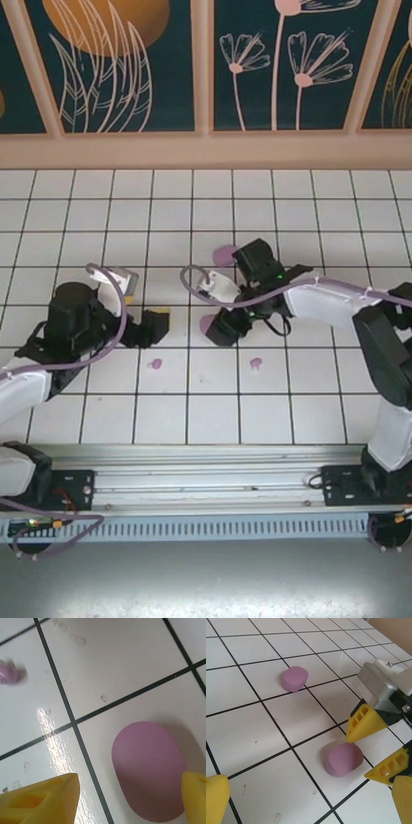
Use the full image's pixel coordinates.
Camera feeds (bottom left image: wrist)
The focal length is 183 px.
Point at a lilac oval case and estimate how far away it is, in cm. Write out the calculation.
Location: (150, 777)
Edges: (119, 783), (183, 760)
Apparent size = sqrt((183 - 119)^2 + (783 - 760)^2) = 68 px
True size ≈ 4.0 cm
Distance from the camera = focal length * true size / apparent size = 183 * 4.0 / 68 = 10.8 cm
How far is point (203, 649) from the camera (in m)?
0.135
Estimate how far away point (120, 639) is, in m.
0.148
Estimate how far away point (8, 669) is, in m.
0.154
